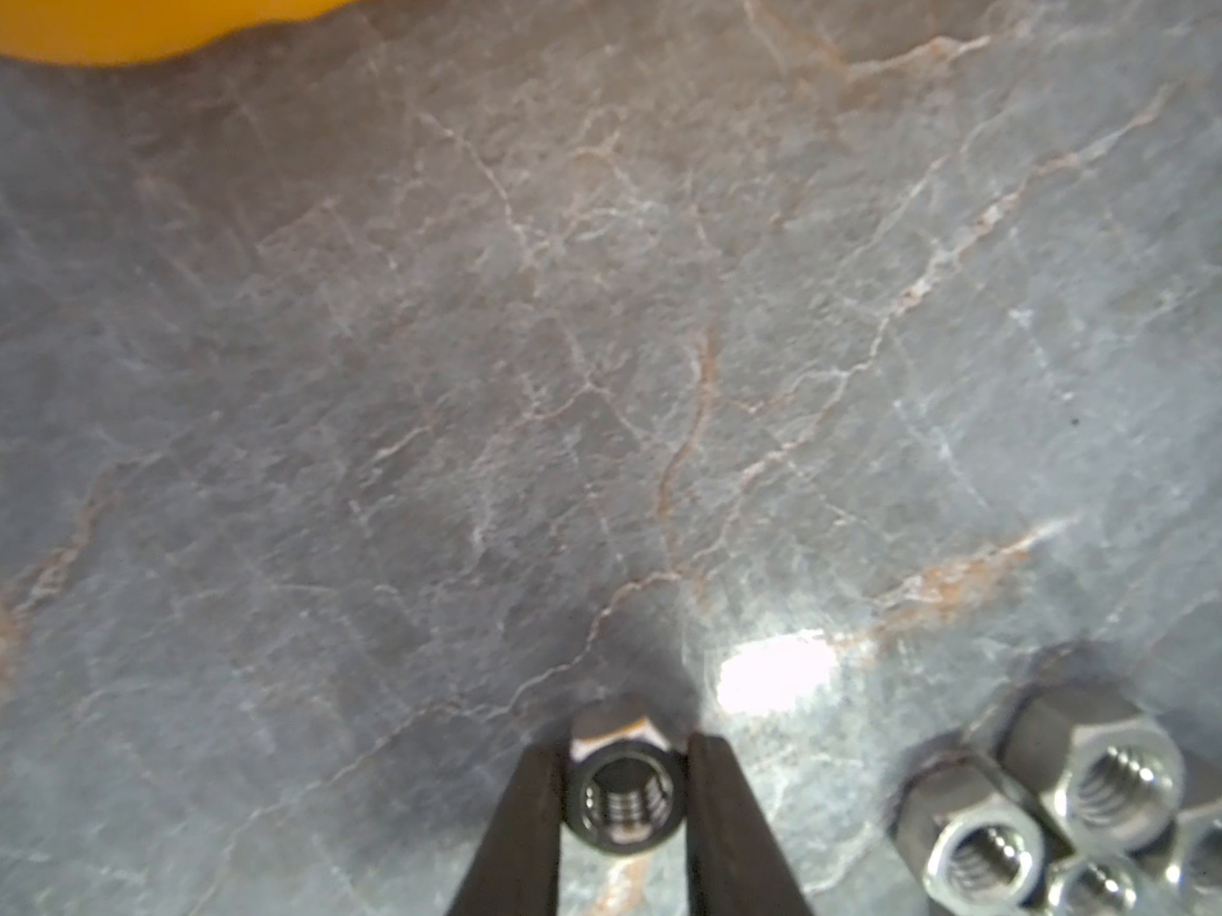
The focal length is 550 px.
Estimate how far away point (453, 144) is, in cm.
8.4
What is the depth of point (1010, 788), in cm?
10.4
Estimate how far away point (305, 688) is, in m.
0.09
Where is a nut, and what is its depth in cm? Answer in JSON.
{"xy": [1092, 755], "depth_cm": 9.6}
